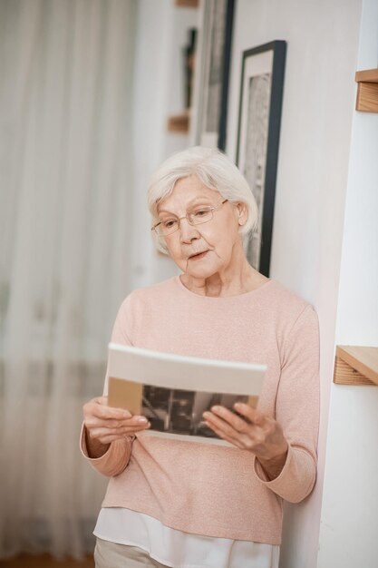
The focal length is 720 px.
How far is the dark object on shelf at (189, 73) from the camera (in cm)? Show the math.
Edges: (191, 28), (185, 108)
Actual size ≈ 34.2 cm
Apparent size = √((191 − 185)² + (108 − 28)²) = 80 px
Depth = focal length × actual size ÷ apparent size = 720 × 34.2 ÷ 80 = 307.8 cm
